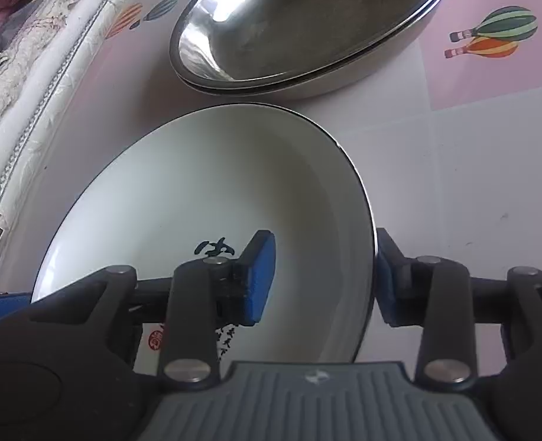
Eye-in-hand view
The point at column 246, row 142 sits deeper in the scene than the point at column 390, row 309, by 8.9 cm.
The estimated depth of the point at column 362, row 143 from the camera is 20.4 cm.
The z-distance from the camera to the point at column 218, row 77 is 25.9 cm.
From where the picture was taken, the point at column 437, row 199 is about 17.1 cm away.
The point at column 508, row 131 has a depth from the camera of 16.7 cm.
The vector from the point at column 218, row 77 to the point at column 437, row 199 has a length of 15.5 cm.
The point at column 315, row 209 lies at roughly 15.9 cm from the camera.
